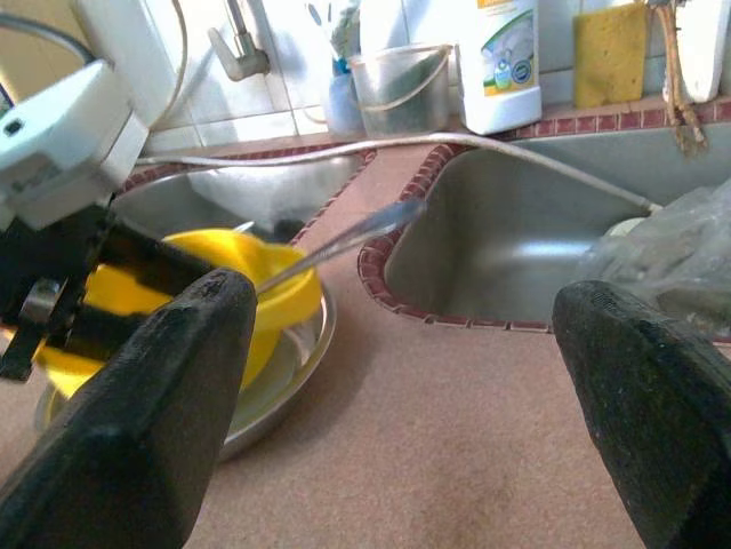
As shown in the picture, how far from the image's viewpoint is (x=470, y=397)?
0.20m

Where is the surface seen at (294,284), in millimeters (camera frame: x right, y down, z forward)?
(-30, 7, 192)

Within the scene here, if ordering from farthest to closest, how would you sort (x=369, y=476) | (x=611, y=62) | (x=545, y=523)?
(x=611, y=62)
(x=369, y=476)
(x=545, y=523)

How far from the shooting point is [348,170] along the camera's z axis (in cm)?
56.1

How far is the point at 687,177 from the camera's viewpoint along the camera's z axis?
1.465 feet

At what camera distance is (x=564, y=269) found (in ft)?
1.67

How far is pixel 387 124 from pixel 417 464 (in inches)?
15.72

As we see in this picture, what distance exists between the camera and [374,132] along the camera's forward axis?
51.9 centimetres

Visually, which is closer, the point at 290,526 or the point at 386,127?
the point at 290,526

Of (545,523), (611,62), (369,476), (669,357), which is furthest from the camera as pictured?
(611,62)

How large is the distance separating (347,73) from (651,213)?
366mm

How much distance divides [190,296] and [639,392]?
0.244 feet

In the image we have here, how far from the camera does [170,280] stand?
0.21 metres

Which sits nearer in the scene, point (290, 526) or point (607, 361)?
point (607, 361)

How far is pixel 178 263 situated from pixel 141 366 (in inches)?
6.10

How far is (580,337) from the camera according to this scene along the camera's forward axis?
9.0 centimetres

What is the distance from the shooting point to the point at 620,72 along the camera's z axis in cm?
46.5

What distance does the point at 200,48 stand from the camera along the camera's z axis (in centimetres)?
66.1

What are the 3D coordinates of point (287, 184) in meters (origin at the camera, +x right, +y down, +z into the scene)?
(-0.106, -0.110, 0.623)

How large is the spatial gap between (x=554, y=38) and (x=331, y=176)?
0.963 ft

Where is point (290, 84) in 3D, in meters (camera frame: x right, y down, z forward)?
(-0.104, -0.254, 0.643)

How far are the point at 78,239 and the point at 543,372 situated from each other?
7.33 inches

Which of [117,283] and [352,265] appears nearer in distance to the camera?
[117,283]
